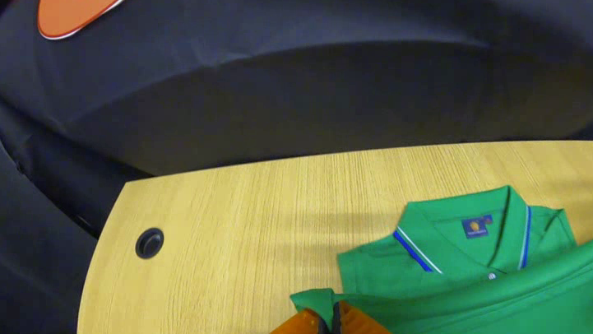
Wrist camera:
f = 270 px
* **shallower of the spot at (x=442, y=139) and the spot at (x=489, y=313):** The spot at (x=489, y=313).
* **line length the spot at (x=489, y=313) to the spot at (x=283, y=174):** 32 centimetres.
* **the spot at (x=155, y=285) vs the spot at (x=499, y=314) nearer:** The spot at (x=499, y=314).
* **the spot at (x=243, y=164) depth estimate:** 41 centimetres.
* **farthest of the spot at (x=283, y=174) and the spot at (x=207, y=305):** The spot at (x=283, y=174).
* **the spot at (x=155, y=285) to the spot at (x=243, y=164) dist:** 24 centimetres.
